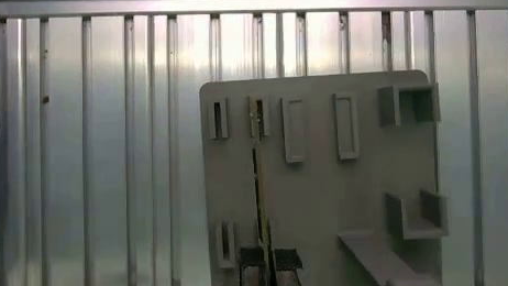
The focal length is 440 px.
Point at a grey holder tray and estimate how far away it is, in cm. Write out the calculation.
Pixel: (354, 200)
Endpoints: (207, 203), (435, 190)
Apparent span = sqrt((435 - 207)^2 + (203 - 190)^2) = 228 px
True span: about 20.6 cm
Distance = focal length * true span / apparent span = 440 * 20.6 / 228 = 39.8 cm
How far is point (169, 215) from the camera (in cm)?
39.8
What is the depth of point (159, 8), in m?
0.404
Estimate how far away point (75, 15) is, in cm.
40.5
